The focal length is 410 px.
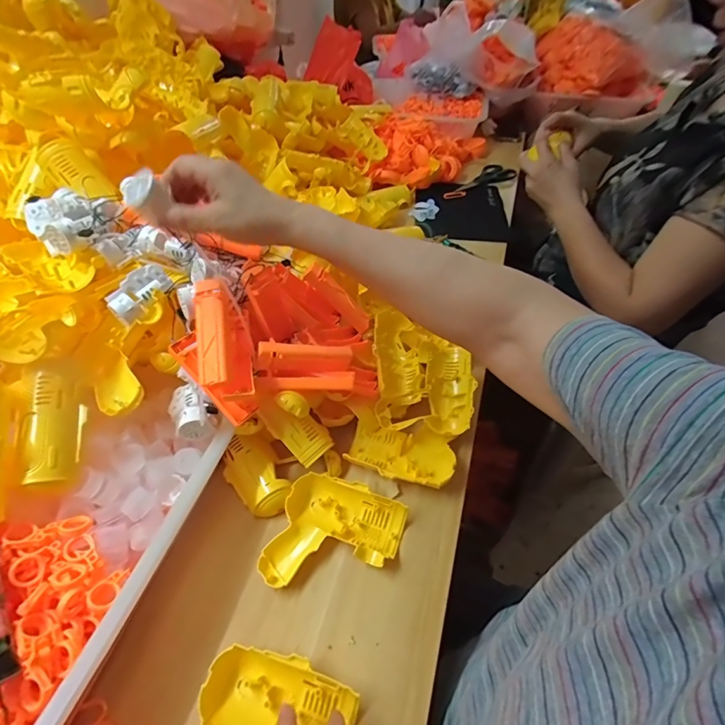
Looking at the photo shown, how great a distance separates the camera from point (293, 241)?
1.184 ft

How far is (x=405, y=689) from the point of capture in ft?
1.225

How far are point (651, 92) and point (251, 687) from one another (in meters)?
1.704

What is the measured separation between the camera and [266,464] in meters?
0.489

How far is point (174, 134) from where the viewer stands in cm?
63.5

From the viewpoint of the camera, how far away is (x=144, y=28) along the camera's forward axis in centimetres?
86.6

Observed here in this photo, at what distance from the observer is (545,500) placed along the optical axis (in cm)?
117.3

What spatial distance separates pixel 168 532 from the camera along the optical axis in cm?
39.2

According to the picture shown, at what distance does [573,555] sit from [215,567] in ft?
1.388

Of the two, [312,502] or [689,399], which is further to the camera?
[312,502]

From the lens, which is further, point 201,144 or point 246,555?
point 201,144

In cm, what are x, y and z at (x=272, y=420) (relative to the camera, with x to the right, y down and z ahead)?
(-10.4, 6.7, 47.3)

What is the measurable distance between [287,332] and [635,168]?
65.9 centimetres

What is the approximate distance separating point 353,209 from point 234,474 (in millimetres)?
423

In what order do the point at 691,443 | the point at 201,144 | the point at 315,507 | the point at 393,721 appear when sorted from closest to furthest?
the point at 691,443, the point at 393,721, the point at 315,507, the point at 201,144

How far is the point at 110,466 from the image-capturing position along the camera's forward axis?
0.407 m

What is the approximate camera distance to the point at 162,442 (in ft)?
1.487

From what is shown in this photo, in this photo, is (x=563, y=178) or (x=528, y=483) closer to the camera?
(x=563, y=178)

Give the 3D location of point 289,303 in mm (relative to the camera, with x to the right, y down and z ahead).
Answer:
(-86, -69, 480)

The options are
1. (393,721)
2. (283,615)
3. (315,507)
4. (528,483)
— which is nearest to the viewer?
(393,721)

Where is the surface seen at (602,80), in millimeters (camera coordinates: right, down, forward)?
(760, -893, 1300)

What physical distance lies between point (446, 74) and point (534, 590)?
128.8cm

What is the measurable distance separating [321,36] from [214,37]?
0.273m
